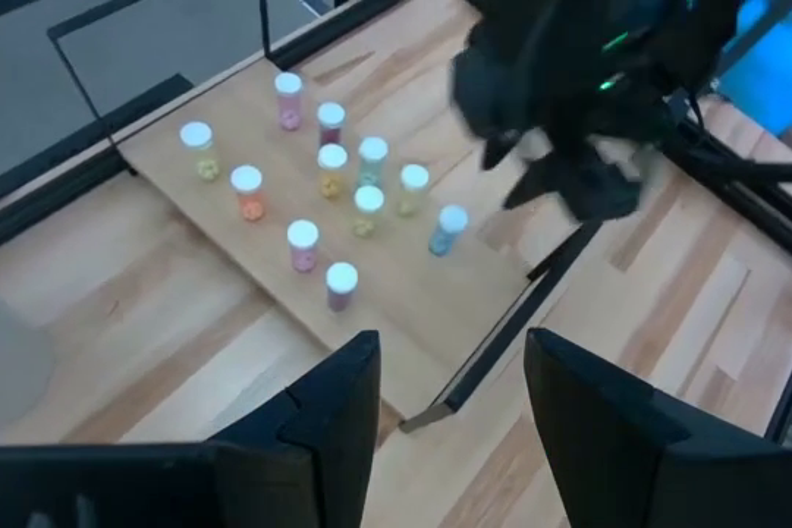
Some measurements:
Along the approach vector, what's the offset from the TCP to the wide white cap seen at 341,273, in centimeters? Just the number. 28.1
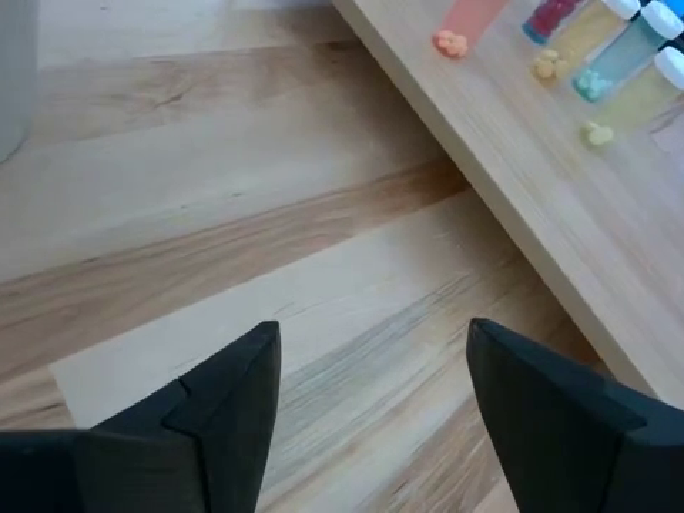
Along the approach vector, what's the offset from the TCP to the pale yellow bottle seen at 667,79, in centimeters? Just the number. 16.9
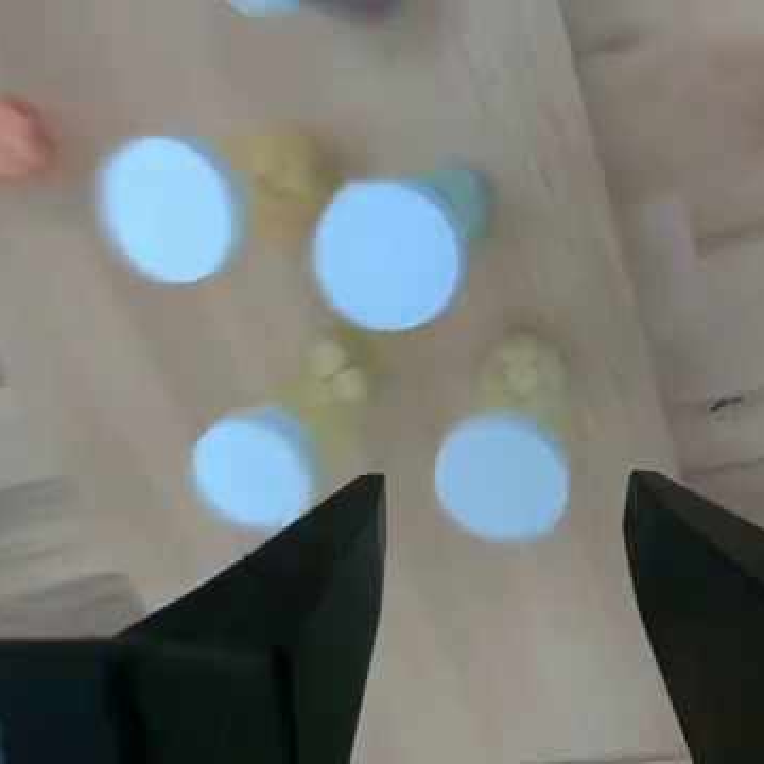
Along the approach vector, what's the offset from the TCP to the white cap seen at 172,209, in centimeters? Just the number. 2.8
